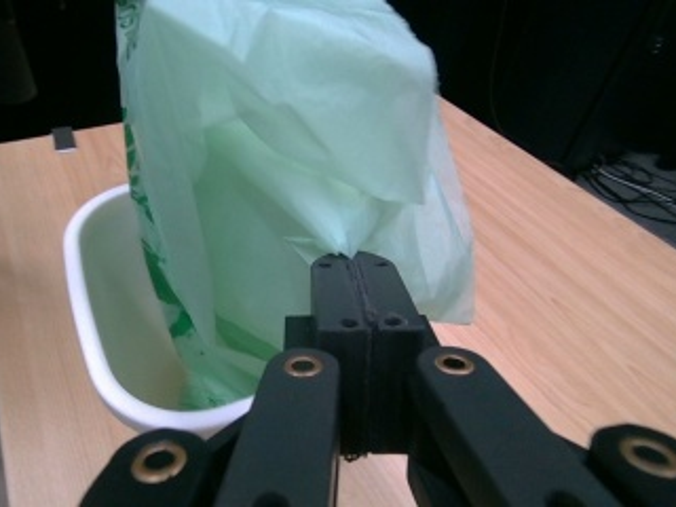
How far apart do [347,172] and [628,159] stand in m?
2.192

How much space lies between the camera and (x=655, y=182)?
1881 mm

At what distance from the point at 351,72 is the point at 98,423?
10.64 inches

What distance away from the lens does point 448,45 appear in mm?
1440

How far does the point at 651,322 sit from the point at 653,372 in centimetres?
5.8

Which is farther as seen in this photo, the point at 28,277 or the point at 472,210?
the point at 472,210

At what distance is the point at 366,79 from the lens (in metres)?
0.113

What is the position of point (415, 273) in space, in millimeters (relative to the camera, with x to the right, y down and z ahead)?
(22, 6, 136)

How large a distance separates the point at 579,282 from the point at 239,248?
1.271ft

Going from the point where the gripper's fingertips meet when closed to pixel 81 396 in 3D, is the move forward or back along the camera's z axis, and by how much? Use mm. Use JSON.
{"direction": "forward", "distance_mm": 174}

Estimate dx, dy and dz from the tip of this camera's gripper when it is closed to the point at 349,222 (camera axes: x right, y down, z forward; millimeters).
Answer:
(2, -15, 9)

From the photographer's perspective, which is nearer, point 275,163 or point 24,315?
point 275,163

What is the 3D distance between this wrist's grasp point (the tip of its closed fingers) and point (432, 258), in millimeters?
38

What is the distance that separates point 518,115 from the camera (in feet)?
5.191

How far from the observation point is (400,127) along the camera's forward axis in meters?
0.122

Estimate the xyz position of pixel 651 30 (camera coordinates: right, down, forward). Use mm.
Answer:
(840, -600, 1285)

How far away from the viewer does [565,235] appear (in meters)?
0.482

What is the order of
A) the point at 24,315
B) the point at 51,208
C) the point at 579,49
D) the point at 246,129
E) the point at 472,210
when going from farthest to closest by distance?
the point at 579,49 > the point at 472,210 > the point at 51,208 > the point at 24,315 > the point at 246,129

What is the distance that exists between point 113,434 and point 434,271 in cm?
23.8

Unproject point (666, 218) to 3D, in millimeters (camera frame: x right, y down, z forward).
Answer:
(1174, -125, 1718)

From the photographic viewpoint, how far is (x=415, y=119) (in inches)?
4.86

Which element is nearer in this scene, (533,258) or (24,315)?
(24,315)

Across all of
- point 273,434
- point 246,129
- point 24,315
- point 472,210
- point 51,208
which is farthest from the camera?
point 472,210

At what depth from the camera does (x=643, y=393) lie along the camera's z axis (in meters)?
0.352

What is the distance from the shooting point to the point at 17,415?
27.3cm

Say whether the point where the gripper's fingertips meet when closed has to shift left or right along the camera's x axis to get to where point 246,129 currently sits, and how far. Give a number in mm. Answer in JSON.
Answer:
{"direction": "left", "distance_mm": 25}

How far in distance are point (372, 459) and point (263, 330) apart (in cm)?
17.5
